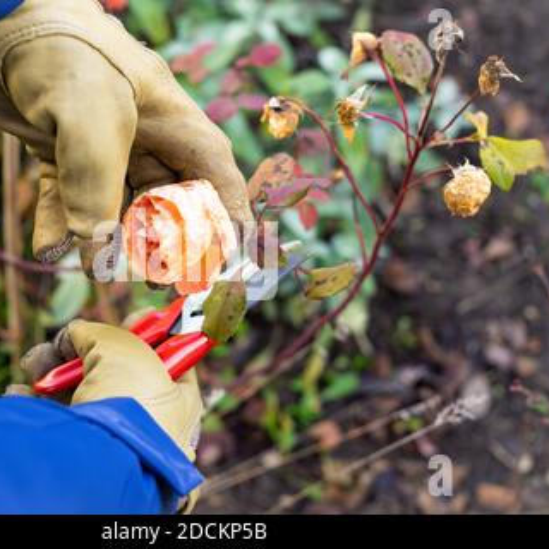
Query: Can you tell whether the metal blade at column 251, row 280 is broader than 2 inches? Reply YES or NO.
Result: NO
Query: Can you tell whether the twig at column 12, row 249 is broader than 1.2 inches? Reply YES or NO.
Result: NO
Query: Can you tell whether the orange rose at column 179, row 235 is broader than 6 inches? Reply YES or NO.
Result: NO
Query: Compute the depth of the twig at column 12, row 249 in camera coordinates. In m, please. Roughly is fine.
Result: About 1.46 metres
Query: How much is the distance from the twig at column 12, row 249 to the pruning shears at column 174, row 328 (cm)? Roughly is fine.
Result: About 48 centimetres
